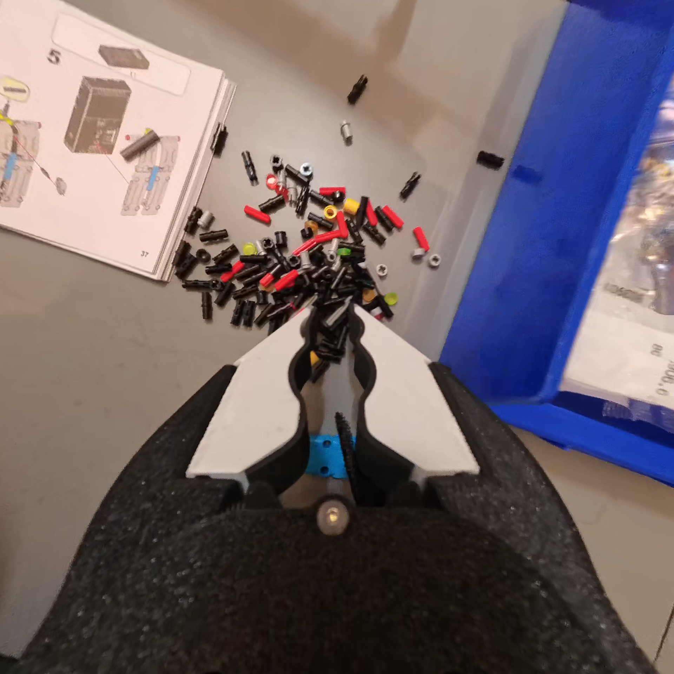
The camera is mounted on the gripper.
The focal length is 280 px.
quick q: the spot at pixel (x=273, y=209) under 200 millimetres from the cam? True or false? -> True.
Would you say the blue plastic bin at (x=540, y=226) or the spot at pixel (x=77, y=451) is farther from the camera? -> The spot at pixel (x=77, y=451).
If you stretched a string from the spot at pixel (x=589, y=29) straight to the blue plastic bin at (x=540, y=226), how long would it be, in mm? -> 113 millimetres.
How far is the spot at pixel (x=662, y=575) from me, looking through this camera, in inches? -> 7.7 inches.
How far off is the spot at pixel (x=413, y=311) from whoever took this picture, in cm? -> 18.2 centimetres.
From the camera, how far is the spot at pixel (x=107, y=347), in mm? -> 169 millimetres.
